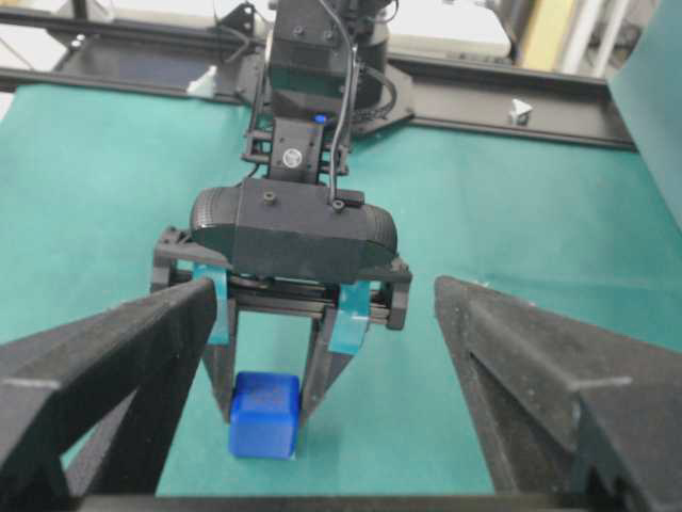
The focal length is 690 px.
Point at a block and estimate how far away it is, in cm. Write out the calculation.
Location: (265, 415)
Endpoints: (263, 457), (266, 372)
Size in the image = √((266 - 263)² + (457 - 372)²) = 85 px
Actual size ≈ 5.5 cm
Distance from the camera = focal length · actual size / size in the image = 690 · 5.5 / 85 = 44.6 cm
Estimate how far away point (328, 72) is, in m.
0.339
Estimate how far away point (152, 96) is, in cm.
74.5
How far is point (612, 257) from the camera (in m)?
0.645
